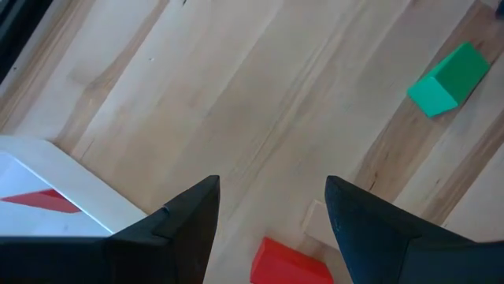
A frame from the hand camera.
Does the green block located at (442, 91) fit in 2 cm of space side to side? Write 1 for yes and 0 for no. 0
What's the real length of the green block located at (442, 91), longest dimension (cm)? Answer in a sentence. Tip to tip, the green block located at (442, 91) measures about 6.5 cm.
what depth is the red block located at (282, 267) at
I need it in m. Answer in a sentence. The red block located at (282, 267) appears at a camera distance of 0.202 m.
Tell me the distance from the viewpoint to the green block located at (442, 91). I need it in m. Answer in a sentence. The z-distance from the camera to the green block located at (442, 91) is 0.196 m.
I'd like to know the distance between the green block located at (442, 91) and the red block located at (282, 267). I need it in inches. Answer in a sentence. As the crow flies, the green block located at (442, 91) to the red block located at (282, 267) is 7.3 in.
